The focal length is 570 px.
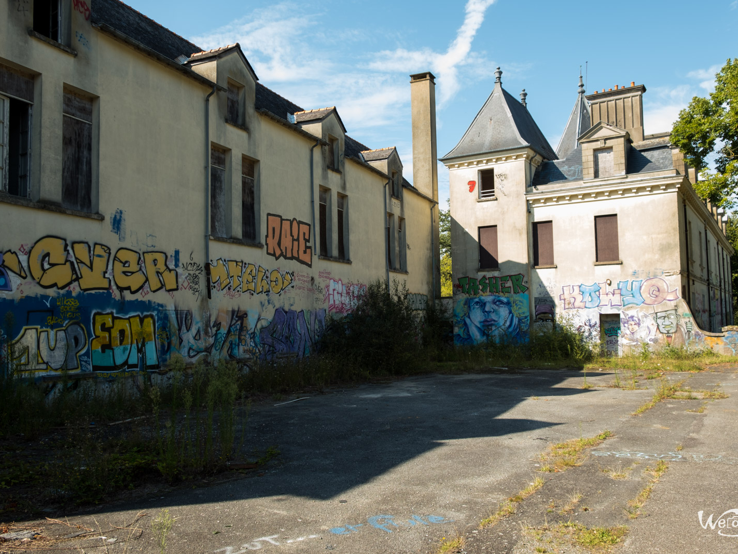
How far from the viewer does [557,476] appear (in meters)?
5.56

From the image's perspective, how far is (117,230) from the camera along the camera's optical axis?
34.7 feet

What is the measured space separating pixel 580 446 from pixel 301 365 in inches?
321

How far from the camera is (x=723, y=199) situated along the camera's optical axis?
19.8 metres

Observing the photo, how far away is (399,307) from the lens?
17.8 m

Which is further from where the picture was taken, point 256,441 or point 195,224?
point 195,224

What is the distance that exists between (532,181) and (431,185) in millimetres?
4296

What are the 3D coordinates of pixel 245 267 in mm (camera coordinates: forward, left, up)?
(13877, 2986, 226)

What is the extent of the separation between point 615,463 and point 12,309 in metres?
8.43

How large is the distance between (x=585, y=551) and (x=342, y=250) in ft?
50.6

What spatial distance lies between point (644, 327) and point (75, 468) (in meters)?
19.6

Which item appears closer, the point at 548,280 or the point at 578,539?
the point at 578,539

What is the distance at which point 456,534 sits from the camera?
13.5 ft

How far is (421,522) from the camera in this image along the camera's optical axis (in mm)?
4362

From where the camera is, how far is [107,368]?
999 cm

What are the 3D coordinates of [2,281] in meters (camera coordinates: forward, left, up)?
(8.53, 5.39, -0.06)

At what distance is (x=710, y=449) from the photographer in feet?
21.6

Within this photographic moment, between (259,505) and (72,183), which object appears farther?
(72,183)

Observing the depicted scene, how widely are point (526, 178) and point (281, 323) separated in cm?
1266

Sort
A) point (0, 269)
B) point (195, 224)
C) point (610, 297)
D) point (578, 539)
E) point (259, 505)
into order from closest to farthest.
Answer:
1. point (578, 539)
2. point (259, 505)
3. point (0, 269)
4. point (195, 224)
5. point (610, 297)

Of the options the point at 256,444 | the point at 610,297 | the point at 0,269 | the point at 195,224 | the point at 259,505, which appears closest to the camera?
the point at 259,505

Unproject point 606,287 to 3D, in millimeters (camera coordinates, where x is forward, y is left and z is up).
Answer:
(21166, -8811, -402)

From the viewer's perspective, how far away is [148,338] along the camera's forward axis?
11.0 meters
